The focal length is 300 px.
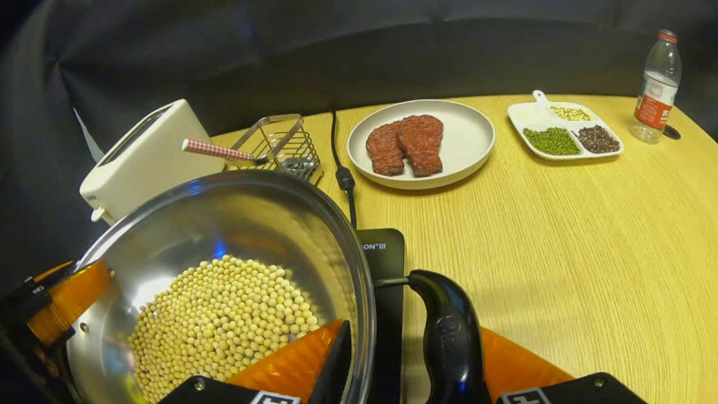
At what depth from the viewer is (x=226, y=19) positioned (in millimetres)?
383

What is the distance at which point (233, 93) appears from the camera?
51.4cm

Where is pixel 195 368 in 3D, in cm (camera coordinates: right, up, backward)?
(-12.3, -13.3, -15.2)

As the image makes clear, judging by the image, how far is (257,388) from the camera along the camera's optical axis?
0.248ft

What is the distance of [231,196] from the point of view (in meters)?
0.210

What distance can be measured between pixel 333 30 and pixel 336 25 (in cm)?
1.2

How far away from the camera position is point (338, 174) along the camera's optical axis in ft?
1.154

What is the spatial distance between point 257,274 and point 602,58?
661mm

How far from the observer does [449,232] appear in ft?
0.962

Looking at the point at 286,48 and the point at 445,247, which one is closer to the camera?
the point at 445,247

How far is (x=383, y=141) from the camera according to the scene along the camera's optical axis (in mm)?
398

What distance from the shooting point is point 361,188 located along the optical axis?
37.3 cm

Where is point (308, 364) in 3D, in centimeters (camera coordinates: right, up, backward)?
(-2.1, -7.0, -9.5)

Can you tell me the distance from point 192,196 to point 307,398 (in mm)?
202

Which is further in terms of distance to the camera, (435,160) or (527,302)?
(435,160)

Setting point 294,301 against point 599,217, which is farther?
point 599,217

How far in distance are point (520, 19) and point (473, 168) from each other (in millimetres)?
326
